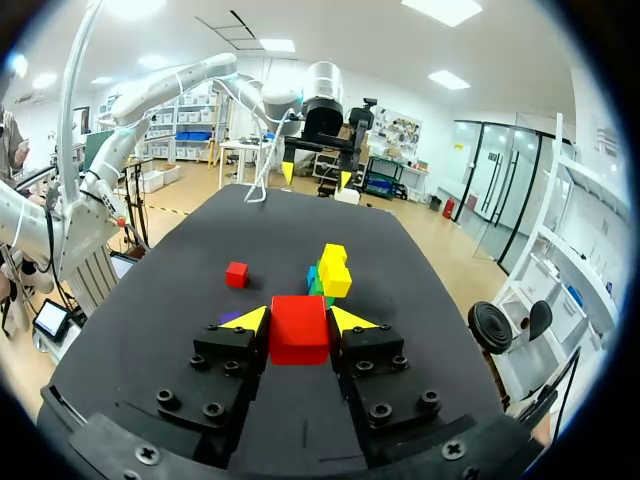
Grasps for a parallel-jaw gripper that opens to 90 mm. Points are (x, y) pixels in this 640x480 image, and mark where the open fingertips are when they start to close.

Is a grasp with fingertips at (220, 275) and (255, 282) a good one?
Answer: Yes

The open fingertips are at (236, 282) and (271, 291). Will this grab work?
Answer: No

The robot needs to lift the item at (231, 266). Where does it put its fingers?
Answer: [[223, 275], [252, 281]]

